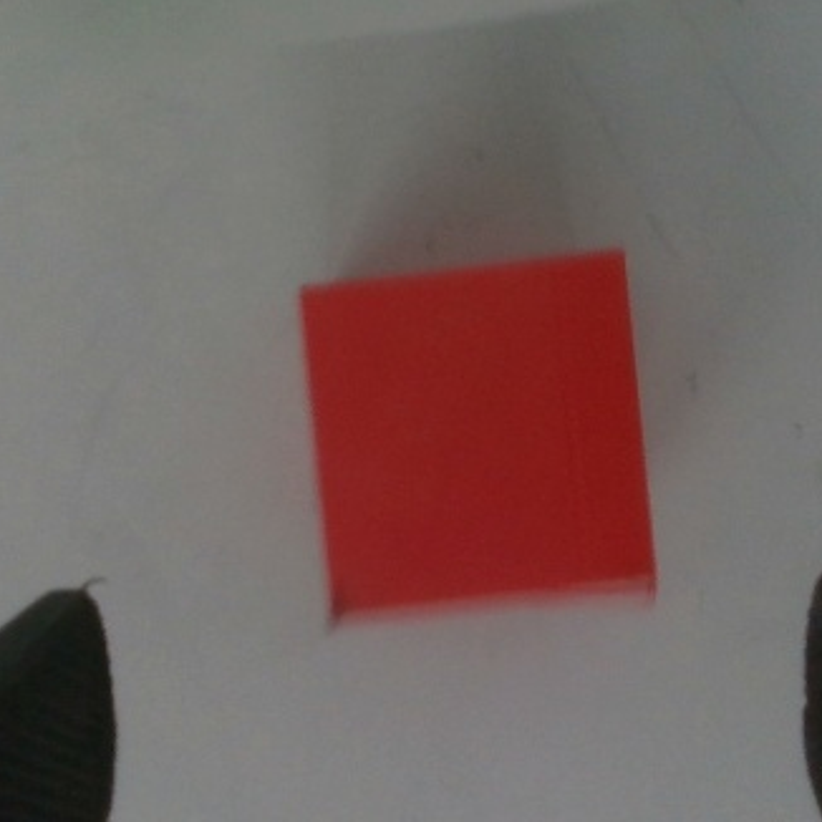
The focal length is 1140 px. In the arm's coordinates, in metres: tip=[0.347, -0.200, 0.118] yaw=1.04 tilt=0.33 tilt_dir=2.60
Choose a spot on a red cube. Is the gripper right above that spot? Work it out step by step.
Red cube: pixel (470, 364)
Where the gripper would land: (457, 535)
Gap right in the picture ≈ 0.003 m
Gap up in the picture ≈ 0.026 m
Picture right, in the arm's axes = (cos(yaw), sin(yaw)) = (cos(1.04), sin(1.04)) = (0.506, 0.862)
Picture up, in the arm's axes = (-sin(yaw), cos(yaw)) = (-0.862, 0.506)
Move = gap right × picture right + gap up × picture up = 0.003 × (0.506, 0.862) + 0.026 × (-0.862, 0.506) = (-0.021, 0.016) m
Target = tip + move = (0.347, -0.200) + (-0.021, 0.016) = (0.326, -0.184) m
Length of the move = √((-0.021)² + 0.016²) = 0.026 m
Lined up (within 0.02 m)? 0.026 ≥ 0.02, so no
